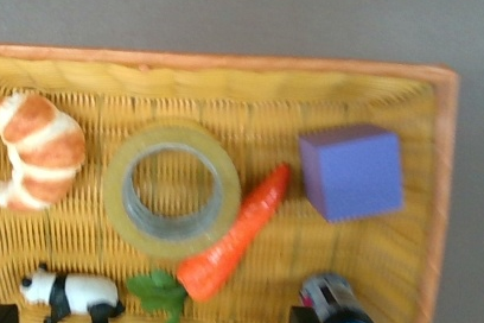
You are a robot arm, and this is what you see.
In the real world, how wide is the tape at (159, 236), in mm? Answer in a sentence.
To grasp the tape at (159, 236), the gripper must open about 109 mm.
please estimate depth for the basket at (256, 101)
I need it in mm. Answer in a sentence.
The estimated depth of the basket at (256, 101) from the camera is 400 mm.
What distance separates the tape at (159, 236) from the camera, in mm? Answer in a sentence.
The range from the camera to the tape at (159, 236) is 385 mm.
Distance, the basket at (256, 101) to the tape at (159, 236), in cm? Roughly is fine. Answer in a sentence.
A straight line from the basket at (256, 101) to the tape at (159, 236) would be 14 cm long.
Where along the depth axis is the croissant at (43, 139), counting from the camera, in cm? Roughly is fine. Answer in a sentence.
The croissant at (43, 139) lies at roughly 36 cm from the camera.
